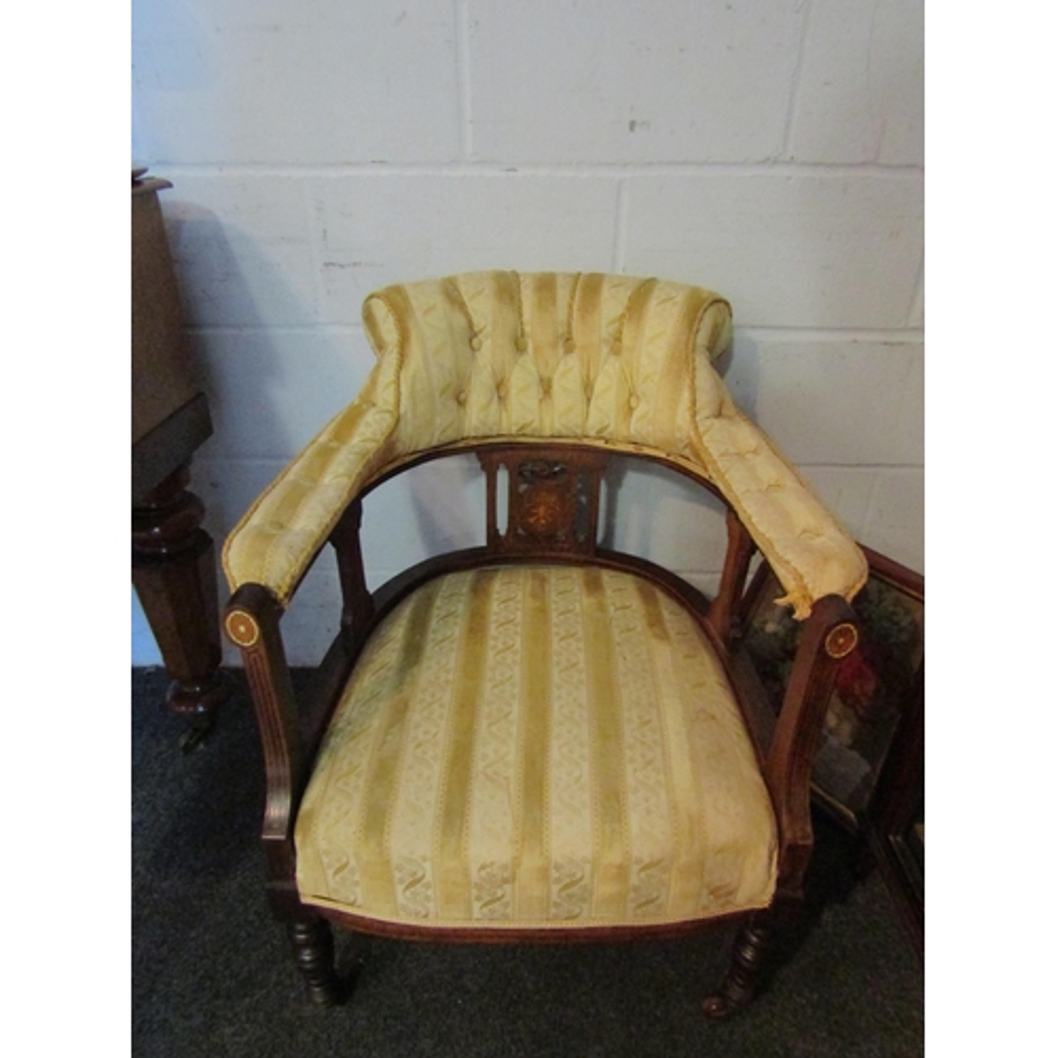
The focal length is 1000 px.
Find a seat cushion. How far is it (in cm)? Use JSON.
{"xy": [538, 764], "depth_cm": 102.2}
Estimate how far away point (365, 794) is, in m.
1.00
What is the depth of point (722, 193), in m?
1.28
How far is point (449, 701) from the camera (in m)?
1.08
